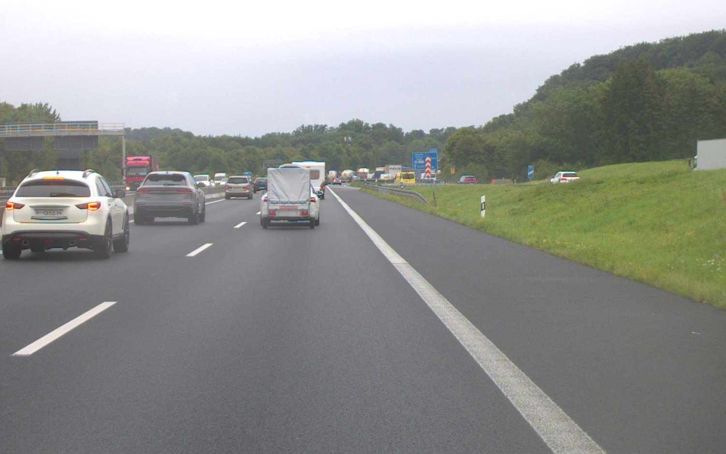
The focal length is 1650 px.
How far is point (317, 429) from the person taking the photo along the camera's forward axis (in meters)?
9.80

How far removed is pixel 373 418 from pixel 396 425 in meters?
0.26

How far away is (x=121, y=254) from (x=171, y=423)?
65.5ft

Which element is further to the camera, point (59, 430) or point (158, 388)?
point (158, 388)

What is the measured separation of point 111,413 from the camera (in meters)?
10.4

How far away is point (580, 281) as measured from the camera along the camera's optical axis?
943 inches

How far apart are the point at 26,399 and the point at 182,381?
142 centimetres

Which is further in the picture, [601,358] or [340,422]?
[601,358]

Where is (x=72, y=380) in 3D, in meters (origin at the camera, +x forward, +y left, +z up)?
(12.03, 2.12, -1.11)

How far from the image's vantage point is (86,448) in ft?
29.6

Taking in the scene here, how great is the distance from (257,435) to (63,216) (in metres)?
20.0

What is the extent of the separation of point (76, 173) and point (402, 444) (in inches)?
835

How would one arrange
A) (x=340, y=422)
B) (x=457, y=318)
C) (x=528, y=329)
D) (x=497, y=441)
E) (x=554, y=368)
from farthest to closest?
1. (x=457, y=318)
2. (x=528, y=329)
3. (x=554, y=368)
4. (x=340, y=422)
5. (x=497, y=441)

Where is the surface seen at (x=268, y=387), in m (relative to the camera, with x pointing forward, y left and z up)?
(11.71, 0.67, -1.13)

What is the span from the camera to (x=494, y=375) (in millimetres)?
12616

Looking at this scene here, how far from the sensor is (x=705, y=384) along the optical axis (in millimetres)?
12159

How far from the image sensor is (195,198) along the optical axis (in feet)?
168

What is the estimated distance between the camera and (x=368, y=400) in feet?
36.4

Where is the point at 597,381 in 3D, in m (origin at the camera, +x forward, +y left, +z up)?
(12.33, -1.74, -1.14)

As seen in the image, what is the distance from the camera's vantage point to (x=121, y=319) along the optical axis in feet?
57.1

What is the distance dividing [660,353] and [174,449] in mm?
6202

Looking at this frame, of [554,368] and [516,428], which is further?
[554,368]

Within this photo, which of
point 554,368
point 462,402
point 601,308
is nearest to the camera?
point 462,402
